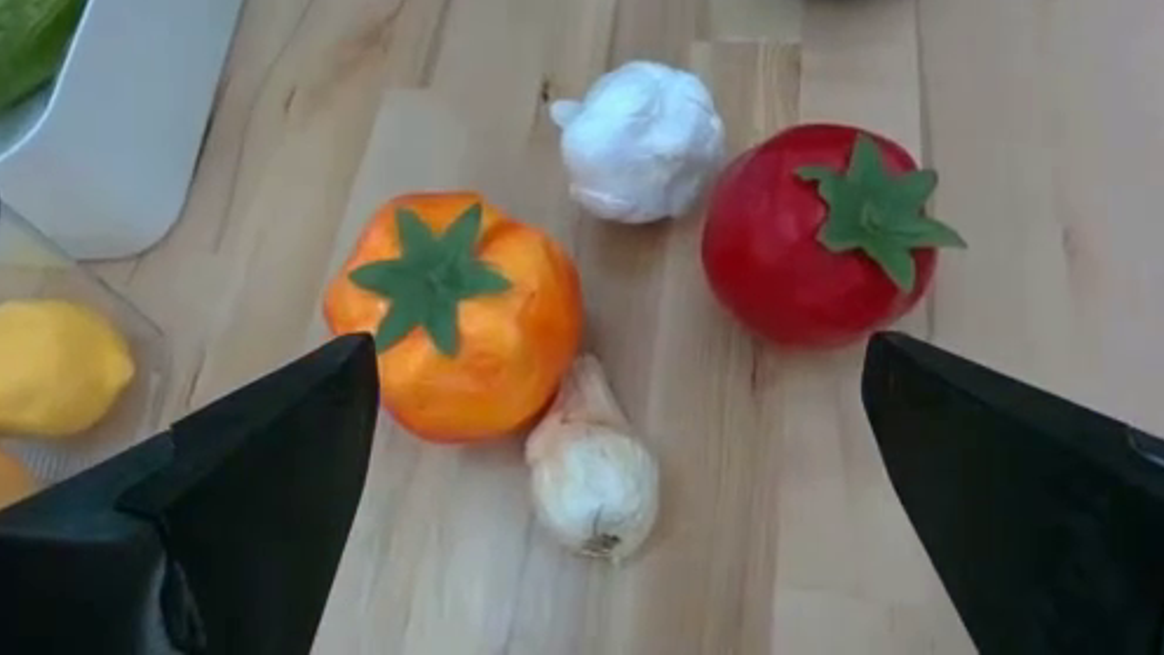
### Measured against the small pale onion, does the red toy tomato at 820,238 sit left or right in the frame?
right

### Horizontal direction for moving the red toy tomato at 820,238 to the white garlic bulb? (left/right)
left

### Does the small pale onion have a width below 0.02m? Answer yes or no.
no

